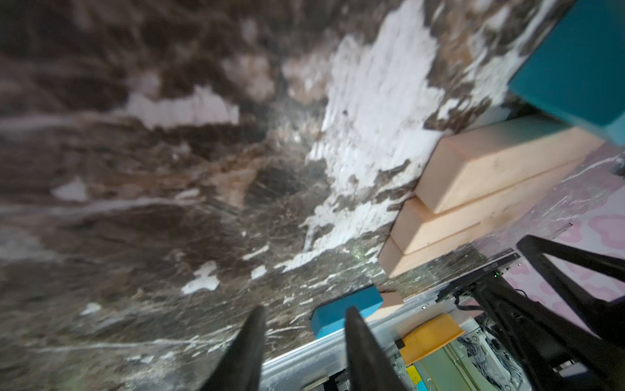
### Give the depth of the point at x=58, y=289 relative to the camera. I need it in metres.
0.065 m.

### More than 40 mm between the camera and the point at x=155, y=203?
Yes.

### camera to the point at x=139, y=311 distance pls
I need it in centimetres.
8.8 cm.

